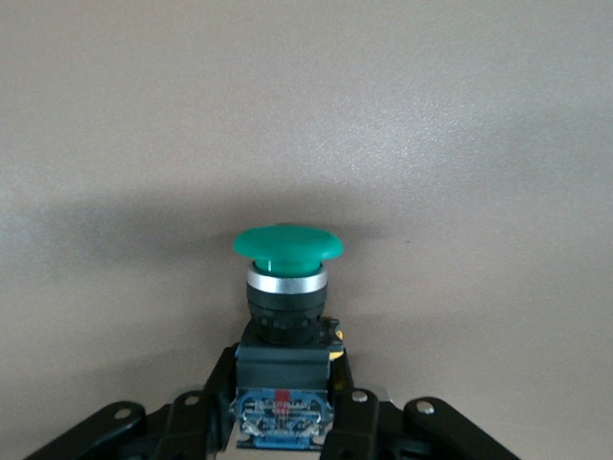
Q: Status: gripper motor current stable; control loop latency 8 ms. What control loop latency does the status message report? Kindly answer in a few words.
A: 8 ms
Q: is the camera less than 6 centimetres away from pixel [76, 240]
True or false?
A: False.
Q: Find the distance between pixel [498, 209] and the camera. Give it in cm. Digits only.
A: 15.2
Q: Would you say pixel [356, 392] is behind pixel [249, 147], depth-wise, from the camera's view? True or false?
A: False.
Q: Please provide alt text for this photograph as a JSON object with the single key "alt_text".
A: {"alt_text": "A green mushroom-shaped push button with a silver collar, held between black gripper fingers against a plain greyish-beige surface."}
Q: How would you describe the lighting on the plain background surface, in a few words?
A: Dim and uneven, with soft shadows
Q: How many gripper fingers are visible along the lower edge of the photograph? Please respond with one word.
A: Two
